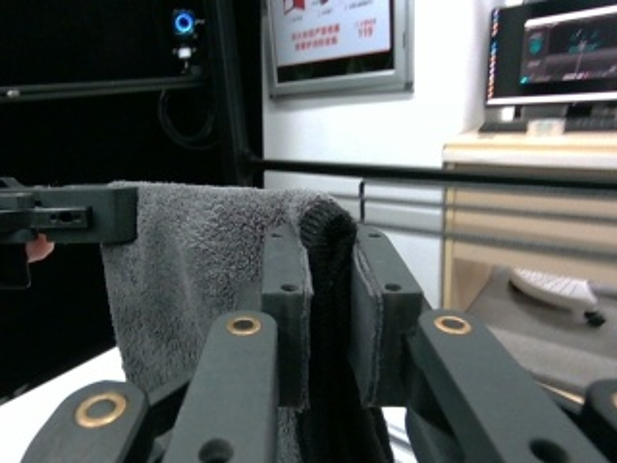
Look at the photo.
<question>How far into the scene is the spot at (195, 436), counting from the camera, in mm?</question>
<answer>46 mm</answer>
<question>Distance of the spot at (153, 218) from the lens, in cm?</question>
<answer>16.7 cm</answer>
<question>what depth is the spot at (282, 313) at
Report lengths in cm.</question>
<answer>7.6 cm</answer>
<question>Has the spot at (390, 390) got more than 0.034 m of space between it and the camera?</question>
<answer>yes</answer>
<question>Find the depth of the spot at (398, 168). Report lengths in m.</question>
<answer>1.240 m</answer>
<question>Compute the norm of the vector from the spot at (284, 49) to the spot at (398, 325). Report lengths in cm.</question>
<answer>176.6 cm</answer>
